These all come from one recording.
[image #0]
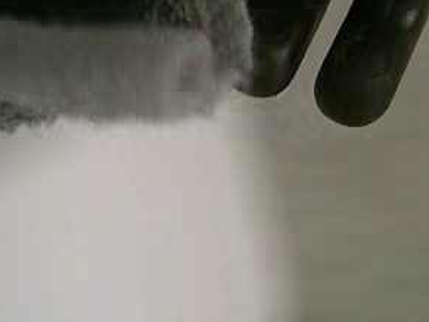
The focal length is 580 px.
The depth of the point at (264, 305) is 55.8 centimeters.
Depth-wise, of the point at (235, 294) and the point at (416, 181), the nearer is the point at (235, 294).
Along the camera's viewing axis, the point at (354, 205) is 63.9 centimeters out.
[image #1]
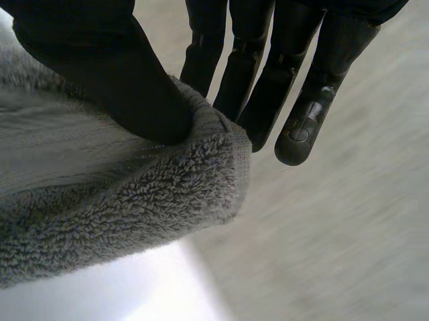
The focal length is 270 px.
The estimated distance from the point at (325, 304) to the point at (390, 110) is 39.3 centimeters.
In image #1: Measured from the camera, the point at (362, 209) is 50.1 centimeters away.
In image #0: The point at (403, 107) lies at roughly 58.4 centimeters from the camera.
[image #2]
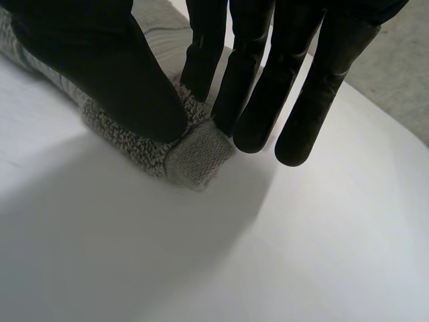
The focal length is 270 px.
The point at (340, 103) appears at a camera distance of 44.4 centimeters.
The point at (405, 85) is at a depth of 52.4 centimeters.
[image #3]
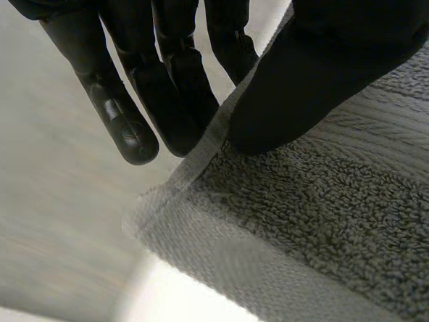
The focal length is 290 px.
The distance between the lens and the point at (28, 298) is 47.7 centimeters.
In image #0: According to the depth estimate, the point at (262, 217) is 56.6 centimeters from the camera.
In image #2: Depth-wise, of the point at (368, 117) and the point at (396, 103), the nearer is the point at (368, 117).
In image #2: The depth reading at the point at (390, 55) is 51.3 centimeters.
